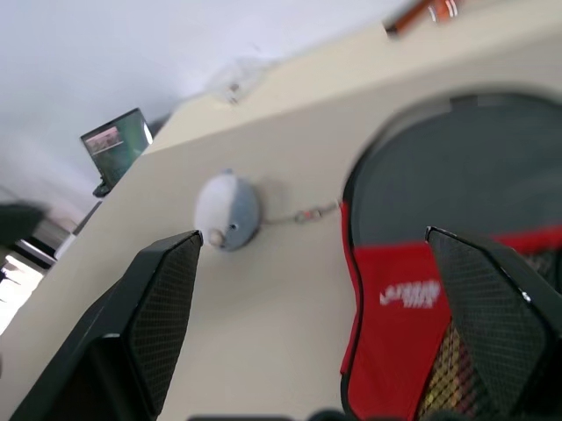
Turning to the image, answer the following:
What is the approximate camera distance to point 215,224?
34.0cm

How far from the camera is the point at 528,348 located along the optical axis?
0.208ft

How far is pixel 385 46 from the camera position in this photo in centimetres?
47.3

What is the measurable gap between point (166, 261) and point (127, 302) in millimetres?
14

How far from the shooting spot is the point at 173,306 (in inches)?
3.13

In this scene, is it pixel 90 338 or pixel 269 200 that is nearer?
pixel 90 338

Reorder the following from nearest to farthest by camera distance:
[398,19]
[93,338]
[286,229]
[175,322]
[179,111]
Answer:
[93,338], [175,322], [286,229], [398,19], [179,111]

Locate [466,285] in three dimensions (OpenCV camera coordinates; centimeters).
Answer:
(4.7, 1.8, 8.4)

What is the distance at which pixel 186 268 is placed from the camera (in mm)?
91

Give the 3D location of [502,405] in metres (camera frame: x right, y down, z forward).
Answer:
(0.046, 0.039, 0.069)

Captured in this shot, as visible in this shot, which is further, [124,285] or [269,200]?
[269,200]

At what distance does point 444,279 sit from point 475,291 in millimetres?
16

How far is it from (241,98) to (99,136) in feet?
1.837

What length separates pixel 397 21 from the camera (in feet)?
1.603

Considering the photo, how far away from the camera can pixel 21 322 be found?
0.521m

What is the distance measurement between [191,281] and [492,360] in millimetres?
74

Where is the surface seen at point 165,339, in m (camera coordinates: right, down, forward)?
(-0.024, 0.028, 0.074)

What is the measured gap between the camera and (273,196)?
0.381 meters

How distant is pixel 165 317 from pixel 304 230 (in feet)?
0.831

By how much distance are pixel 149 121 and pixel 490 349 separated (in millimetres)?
973

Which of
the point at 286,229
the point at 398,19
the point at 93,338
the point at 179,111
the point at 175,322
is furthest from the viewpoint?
the point at 179,111

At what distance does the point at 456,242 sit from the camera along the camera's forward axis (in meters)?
0.090

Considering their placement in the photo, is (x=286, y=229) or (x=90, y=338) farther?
(x=286, y=229)
